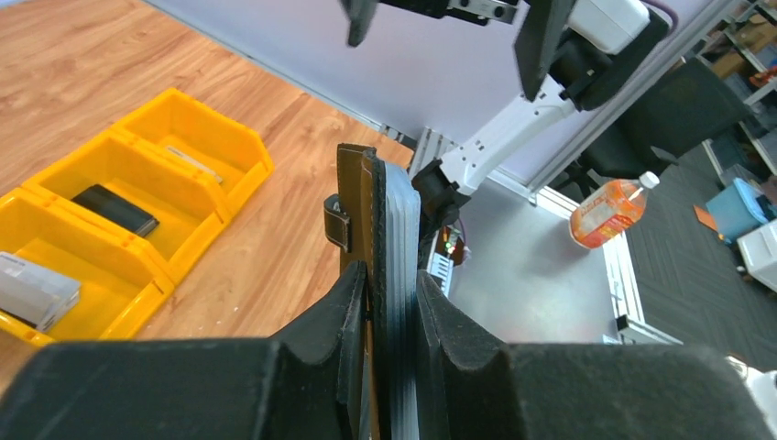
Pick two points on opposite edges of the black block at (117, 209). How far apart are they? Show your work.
Real span ~ 9.6 cm
Edge pixels: (82, 191), (154, 228)
Span in the image = sqrt((154 - 82)**2 + (228 - 191)**2) = 81 px
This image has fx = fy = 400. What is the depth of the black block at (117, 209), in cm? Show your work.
Depth = focal length * real span / span in the image = 400 * 9.6 / 81 = 47.4 cm
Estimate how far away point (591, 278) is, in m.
0.855
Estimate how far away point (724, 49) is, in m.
4.911
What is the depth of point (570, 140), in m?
0.847
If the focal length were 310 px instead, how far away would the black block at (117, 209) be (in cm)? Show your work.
Depth = focal length * real span / span in the image = 310 * 9.6 / 81 = 36.7 cm
